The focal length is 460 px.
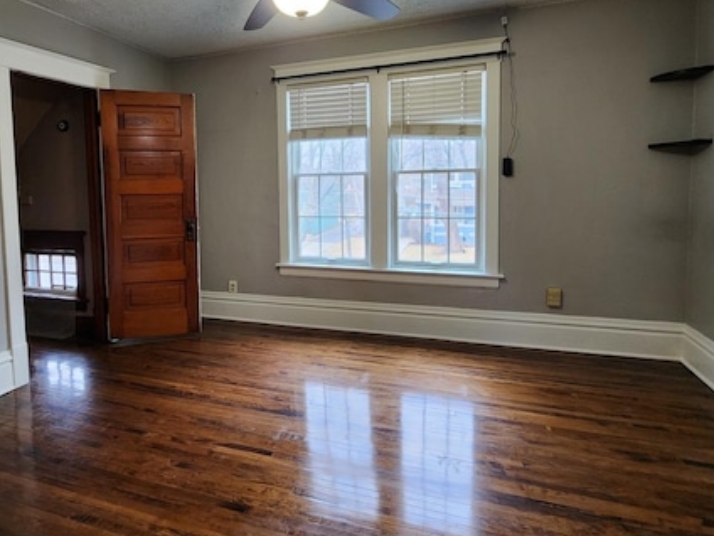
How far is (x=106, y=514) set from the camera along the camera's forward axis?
176 cm

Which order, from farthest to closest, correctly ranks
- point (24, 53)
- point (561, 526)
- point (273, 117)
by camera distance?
point (273, 117) → point (24, 53) → point (561, 526)

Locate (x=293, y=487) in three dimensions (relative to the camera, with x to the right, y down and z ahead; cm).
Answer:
(-27, 88, 196)

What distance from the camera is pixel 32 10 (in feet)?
8.76

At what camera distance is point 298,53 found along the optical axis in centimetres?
370

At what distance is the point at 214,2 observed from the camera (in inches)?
110

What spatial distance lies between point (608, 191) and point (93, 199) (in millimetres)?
3897

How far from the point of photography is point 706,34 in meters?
2.93

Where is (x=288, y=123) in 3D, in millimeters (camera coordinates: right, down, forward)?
(-603, -1260, 3842)

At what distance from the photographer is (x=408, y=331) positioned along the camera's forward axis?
152 inches

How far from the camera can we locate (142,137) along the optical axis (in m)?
3.42

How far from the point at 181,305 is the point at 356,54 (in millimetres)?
2514

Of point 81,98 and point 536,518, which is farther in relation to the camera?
point 81,98

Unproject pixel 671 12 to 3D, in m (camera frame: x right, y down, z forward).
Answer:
(2.00, -1.66, 3.03)

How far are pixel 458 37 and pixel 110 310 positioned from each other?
342 centimetres

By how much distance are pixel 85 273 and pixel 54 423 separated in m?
1.89

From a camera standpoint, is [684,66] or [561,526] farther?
[684,66]

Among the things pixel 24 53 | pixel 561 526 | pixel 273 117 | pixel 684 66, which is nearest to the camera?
pixel 561 526

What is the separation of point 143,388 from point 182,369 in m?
0.32

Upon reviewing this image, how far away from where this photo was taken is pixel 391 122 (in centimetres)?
361

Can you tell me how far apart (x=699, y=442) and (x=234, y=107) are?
3.81m

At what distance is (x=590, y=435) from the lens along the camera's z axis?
8.04 feet

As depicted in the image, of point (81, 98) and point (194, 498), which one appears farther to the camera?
point (81, 98)
